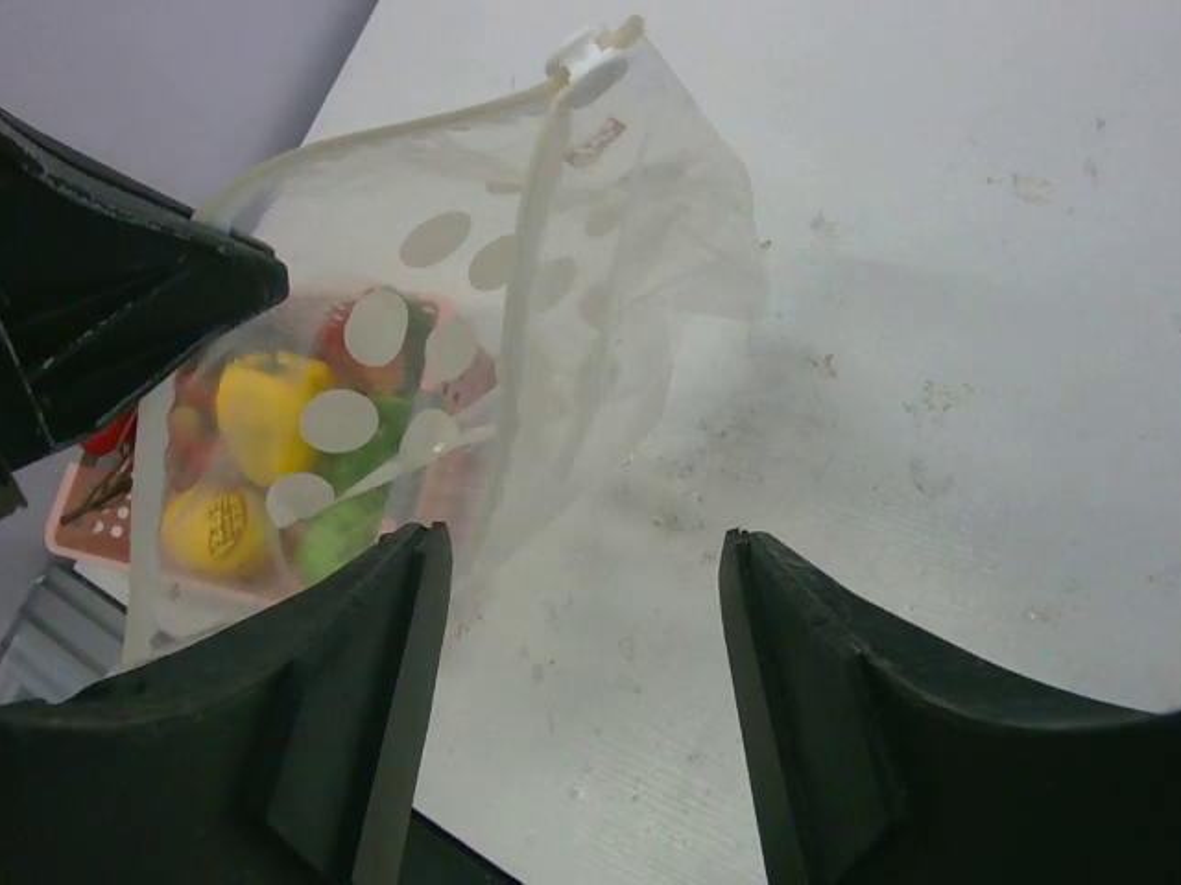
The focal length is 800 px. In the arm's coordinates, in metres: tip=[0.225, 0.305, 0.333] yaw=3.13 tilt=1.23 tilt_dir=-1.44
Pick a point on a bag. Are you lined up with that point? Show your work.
Bag: at (340, 450)
Spot straight below the gripper: (808, 655)
Gap right in the image: about -0.285 m
Gap up in the image: about 0.133 m
Image right, in the arm's axes = (cos(yaw), sin(yaw)) = (cos(3.13), sin(3.13)) = (-1.000, 0.012)
Image up, in the arm's axes = (-sin(yaw), cos(yaw)) = (-0.012, -1.000)
Move = gap right * image right + gap up * image up = -0.285 * (-1.000, 0.012) + 0.133 * (-0.012, -1.000) = (0.283, -0.136) m
Goal = tip + move = (0.225, 0.305) + (0.283, -0.136) = (0.508, 0.169) m
Length of the move = sqrt(0.283^2 + (-0.136)^2) = 0.314 m
Lined up (within 0.02 m)? 0.314 >= 0.02, so no
